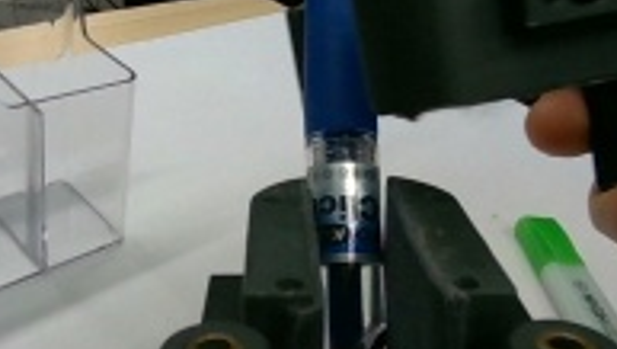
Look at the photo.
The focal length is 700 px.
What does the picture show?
Dark gripper jaws are around a blue and silver pen or marker above a white surface, with a clear plastic container on the left and a green-capped marker and someone's fingers on the right.

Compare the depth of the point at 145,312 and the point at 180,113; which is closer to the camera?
The point at 145,312

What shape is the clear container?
Rectangular, box-like

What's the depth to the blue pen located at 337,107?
Approximately 3.7 inches

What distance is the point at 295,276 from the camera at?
Approximately 2.9 inches

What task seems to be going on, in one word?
Grasping

